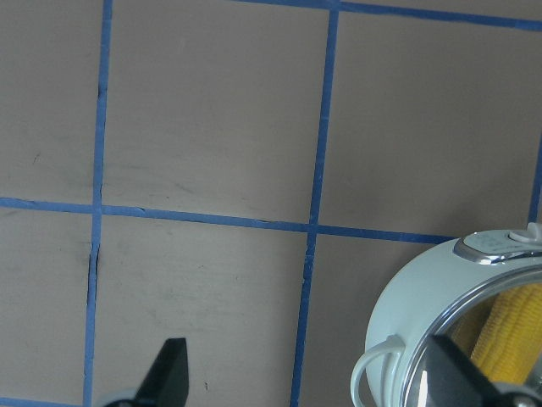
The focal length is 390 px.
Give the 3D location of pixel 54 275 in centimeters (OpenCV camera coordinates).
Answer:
(-24.8, 8.3, 44.1)

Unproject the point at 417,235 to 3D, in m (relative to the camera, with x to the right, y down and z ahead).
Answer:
(0.158, 0.036, 0.432)

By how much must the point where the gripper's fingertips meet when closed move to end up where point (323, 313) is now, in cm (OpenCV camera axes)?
(4.3, 6.6, 28.1)

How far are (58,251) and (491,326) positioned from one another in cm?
45.7

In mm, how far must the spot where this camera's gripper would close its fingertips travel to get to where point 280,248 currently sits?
275

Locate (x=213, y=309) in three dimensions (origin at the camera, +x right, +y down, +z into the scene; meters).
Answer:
(-0.069, 0.120, 0.442)

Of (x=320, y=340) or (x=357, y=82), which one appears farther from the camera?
(x=320, y=340)

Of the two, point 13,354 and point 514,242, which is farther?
point 13,354

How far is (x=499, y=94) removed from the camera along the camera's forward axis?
1.368 ft

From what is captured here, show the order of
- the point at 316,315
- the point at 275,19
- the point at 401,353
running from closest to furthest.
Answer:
the point at 401,353
the point at 275,19
the point at 316,315

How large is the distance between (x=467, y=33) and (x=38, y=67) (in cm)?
45.8

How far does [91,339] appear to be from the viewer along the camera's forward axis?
0.448 m

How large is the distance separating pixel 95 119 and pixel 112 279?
0.583ft

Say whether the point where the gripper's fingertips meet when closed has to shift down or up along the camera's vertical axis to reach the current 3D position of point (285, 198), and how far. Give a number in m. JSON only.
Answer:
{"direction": "up", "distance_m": 0.063}

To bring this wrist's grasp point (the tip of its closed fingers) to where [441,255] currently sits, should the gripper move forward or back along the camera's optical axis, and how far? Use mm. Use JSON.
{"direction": "forward", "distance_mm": 215}

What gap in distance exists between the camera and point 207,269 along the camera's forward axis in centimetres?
43.8

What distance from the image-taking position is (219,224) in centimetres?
43.3

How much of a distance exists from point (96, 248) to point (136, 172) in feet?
0.319

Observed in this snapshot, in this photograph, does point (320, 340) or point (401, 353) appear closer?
point (401, 353)

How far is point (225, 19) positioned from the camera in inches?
16.24

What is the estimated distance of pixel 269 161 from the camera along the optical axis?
1.399 ft

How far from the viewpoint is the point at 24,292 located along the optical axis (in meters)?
0.443

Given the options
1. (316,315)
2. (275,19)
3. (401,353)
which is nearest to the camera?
(401,353)

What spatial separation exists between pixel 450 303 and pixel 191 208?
0.891 feet

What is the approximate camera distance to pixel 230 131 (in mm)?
424

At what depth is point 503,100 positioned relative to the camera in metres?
0.417

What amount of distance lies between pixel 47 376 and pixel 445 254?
1.508 ft
